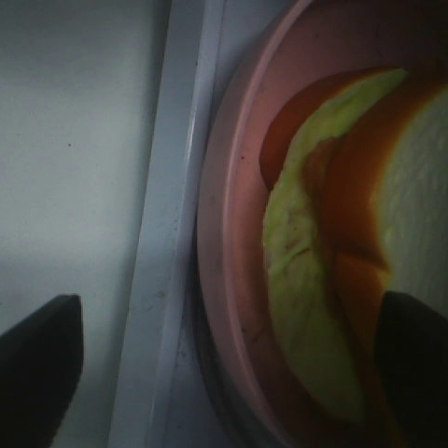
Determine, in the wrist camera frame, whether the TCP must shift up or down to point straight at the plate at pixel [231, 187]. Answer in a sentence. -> For the fingers to point right at the plate at pixel [231, 187], the wrist-cam view says move up.
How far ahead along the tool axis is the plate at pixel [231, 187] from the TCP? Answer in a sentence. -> In the pointing direction, the distance still to close between the jaws and the plate at pixel [231, 187] is 2.4 centimeters.
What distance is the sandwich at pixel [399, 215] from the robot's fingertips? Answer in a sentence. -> The gap from the gripper tips to the sandwich at pixel [399, 215] is around 7.3 centimeters.
